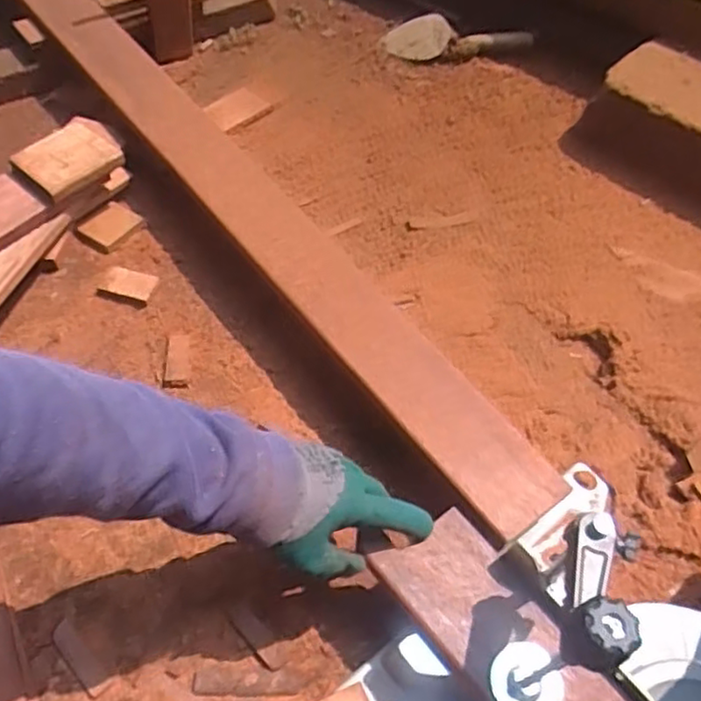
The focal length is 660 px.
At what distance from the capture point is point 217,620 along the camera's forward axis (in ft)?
1.927

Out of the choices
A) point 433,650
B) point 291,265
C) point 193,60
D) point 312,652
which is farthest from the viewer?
point 193,60

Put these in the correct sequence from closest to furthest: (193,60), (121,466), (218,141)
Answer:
(121,466)
(218,141)
(193,60)

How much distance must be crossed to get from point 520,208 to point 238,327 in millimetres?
433

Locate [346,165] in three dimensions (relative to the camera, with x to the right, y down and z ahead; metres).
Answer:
(-0.006, -0.265, 0.954)

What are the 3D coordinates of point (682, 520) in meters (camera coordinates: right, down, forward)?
(0.324, 0.166, 0.650)

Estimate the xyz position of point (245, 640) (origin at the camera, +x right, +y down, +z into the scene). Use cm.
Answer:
(-9.3, 25.7, 58.0)

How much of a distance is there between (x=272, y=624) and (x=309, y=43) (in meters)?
0.957

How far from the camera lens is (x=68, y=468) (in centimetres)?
33.7

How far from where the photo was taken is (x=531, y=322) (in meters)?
0.805

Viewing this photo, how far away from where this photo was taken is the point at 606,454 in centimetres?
71.4

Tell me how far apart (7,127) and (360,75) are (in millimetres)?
548

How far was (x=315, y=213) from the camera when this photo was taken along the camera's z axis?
89.3 cm

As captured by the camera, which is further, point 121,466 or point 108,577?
point 108,577

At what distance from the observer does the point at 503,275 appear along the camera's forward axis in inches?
33.47

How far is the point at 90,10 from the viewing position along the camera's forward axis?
993mm

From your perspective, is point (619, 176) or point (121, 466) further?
point (619, 176)

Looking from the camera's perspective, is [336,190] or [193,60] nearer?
[336,190]

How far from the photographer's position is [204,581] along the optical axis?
1.985ft

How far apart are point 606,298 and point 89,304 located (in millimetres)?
626

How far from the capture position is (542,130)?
103.7 centimetres

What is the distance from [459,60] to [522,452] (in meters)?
0.782

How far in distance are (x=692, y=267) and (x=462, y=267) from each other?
1.004 feet
